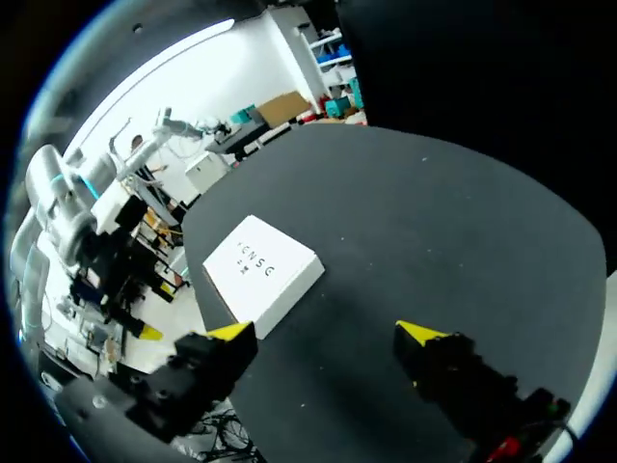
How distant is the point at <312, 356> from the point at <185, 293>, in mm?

1911 mm

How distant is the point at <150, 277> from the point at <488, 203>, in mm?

606 mm

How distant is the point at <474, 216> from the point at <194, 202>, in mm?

3501 mm

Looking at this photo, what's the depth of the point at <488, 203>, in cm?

26.2 cm

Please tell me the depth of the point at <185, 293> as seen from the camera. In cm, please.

158.9 cm

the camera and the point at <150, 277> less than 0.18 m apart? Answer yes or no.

No

